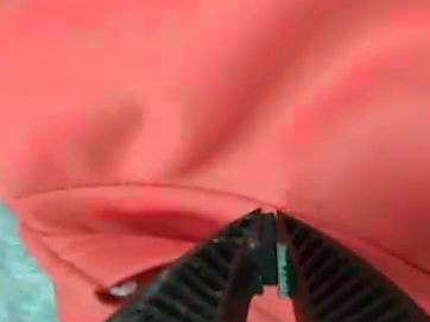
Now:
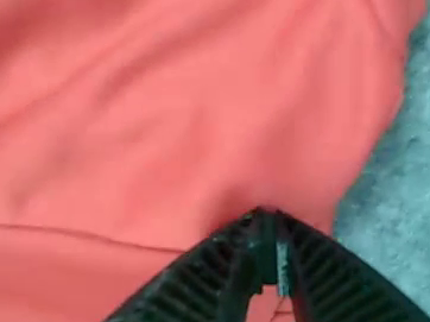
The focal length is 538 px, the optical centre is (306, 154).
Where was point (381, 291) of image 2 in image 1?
on the gripper
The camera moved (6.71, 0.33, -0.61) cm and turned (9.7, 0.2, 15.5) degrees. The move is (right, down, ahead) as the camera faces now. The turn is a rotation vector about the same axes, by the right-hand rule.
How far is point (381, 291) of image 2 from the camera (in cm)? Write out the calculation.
Same point in image 1: it moves with the camera, so can't triangulate
Depth by eye ~ 10.2 cm
